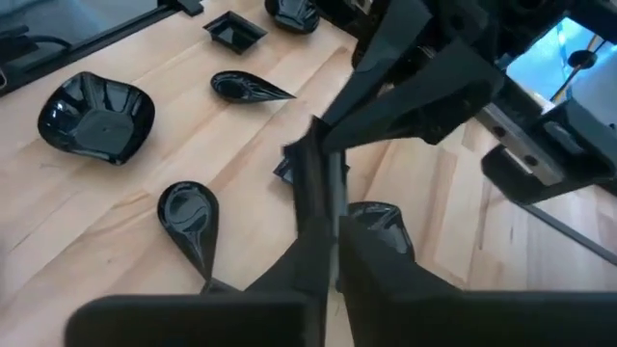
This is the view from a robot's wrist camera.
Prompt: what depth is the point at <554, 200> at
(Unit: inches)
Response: 17.5

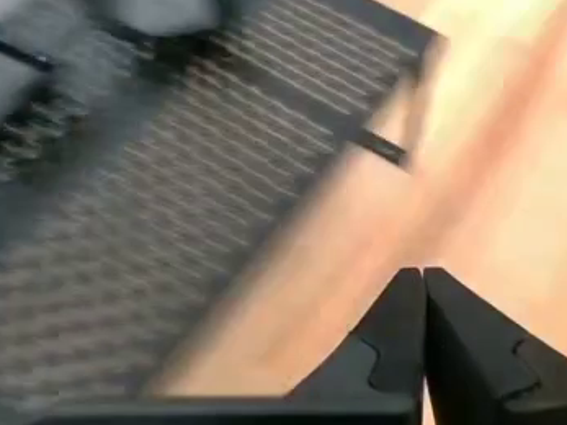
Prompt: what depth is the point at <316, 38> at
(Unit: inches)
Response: 11.8

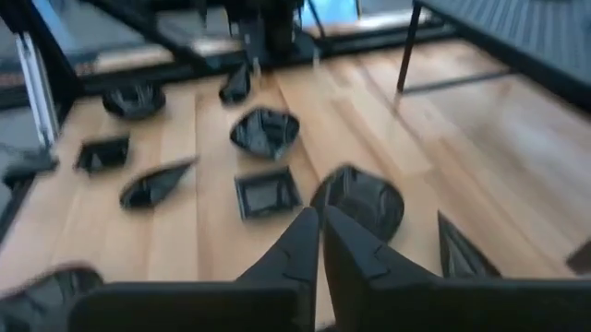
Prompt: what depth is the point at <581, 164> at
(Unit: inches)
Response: 13.3

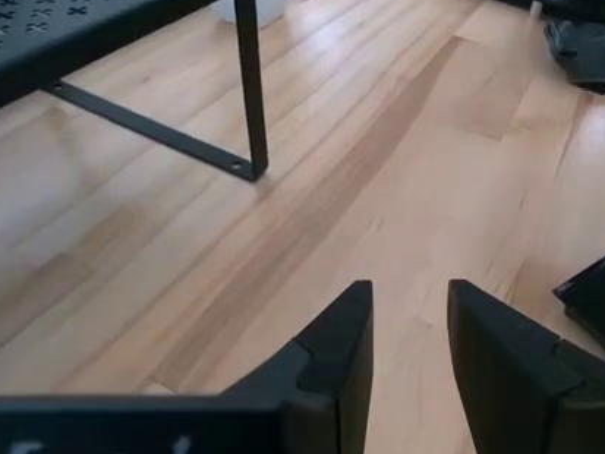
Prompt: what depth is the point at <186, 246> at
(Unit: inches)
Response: 11.1

